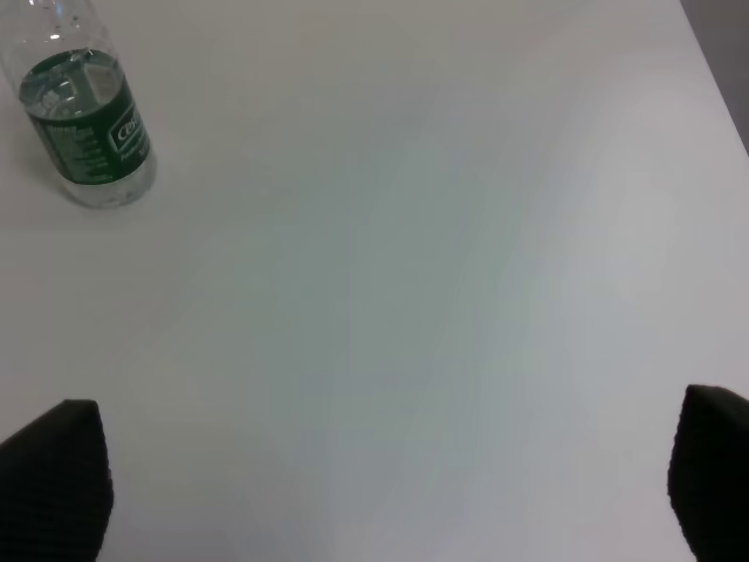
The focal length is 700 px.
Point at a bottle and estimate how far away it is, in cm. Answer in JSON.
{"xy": [89, 129], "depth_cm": 39.4}
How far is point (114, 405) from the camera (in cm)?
36.5
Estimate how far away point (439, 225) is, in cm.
43.9
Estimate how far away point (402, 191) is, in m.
0.46
